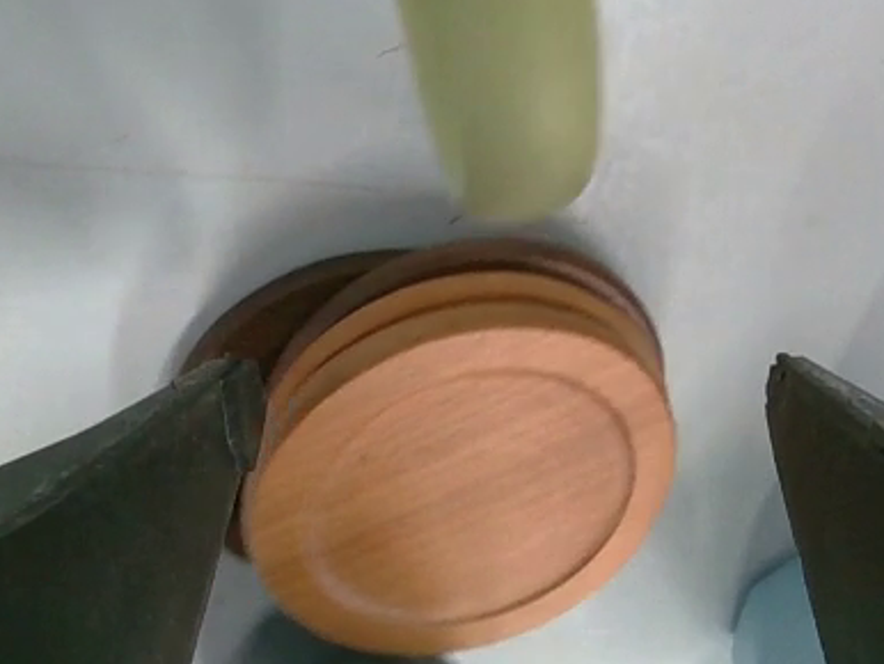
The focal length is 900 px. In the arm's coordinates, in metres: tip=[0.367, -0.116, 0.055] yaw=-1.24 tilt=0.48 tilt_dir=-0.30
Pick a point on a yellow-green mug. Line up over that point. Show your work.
Yellow-green mug: at (498, 65)
Where the gripper would land: (477, 330)
Error right in the image: about -0.011 m (measured in the arm's xy plane; from this camera angle, the point appears right of the landing spot)
Error up in the image: about 0.065 m
Image right, in the arm's axes = (cos(yaw), sin(yaw)) = (cos(-1.24), sin(-1.24)) = (0.325, -0.946)
Image up, in the arm's axes = (-sin(yaw), cos(yaw)) = (0.946, 0.325)
Move = error right * image right + error up * image up = -0.011 * (0.325, -0.946) + 0.065 * (0.946, 0.325) = (0.058, 0.032) m
New position = tip + move = (0.367, -0.116) + (0.058, 0.032) = (0.425, -0.084) m
Distance to move = sqrt(0.058^2 + 0.032^2) = 0.066 m
Lined up before the move (within 0.02 m)? 0.066 >= 0.02, so no
